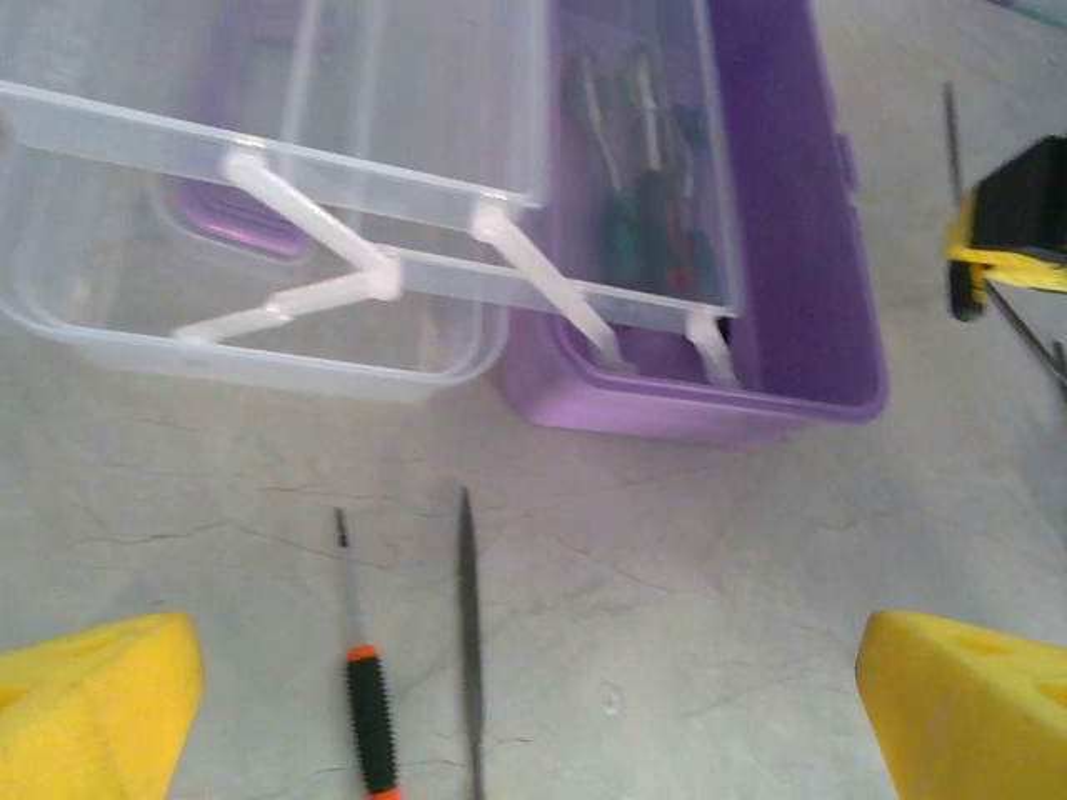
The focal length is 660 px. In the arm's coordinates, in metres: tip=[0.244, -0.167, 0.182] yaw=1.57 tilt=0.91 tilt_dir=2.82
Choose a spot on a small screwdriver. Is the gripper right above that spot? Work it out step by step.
Small screwdriver: pixel (369, 700)
Spot straight below the gripper: (360, 663)
Gap right in the image ≈ 0.004 m
Gap up in the image ≈ -0.012 m
Image right, in the arm's axes = (cos(yaw), sin(yaw)) = (cos(1.57), sin(1.57)) = (0.001, 1.000)
Image up, in the arm's axes = (-sin(yaw), cos(yaw)) = (-1.000, 0.001)
Move = gap right · image right + gap up · image up = 0.004 · (0.001, 1.000) + (-0.012) · (-1.000, 0.001) = (0.012, 0.004) m
Goal = tip + move = (0.244, -0.167) + (0.012, 0.004) = (0.256, -0.163) m
Distance to move = √(0.012² + 0.004²) = 0.013 m
Lined up (within 0.02 m)? 0.013 < 0.02, so yes
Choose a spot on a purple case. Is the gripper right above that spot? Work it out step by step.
Purple case: pixel (806, 345)
Spot straight below the gripper: (360, 663)
Gap right in the image ≈ 0.186 m
Gap up in the image ≈ 0.136 m
Image right, in the arm's axes = (cos(yaw), sin(yaw)) = (cos(1.57), sin(1.57)) = (0.001, 1.000)
Image up, in the arm's axes = (-sin(yaw), cos(yaw)) = (-1.000, 0.001)
Move = gap right · image right + gap up · image up = 0.186 · (0.001, 1.000) + 0.136 · (-1.000, 0.001) = (-0.136, 0.186) m
Goal = tip + move = (0.244, -0.167) + (-0.136, 0.186) = (0.108, 0.019) m
Distance to move = √((-0.136)² + 0.186²) = 0.230 m
Lined up (within 0.02 m)? 0.230 ≥ 0.02, so no
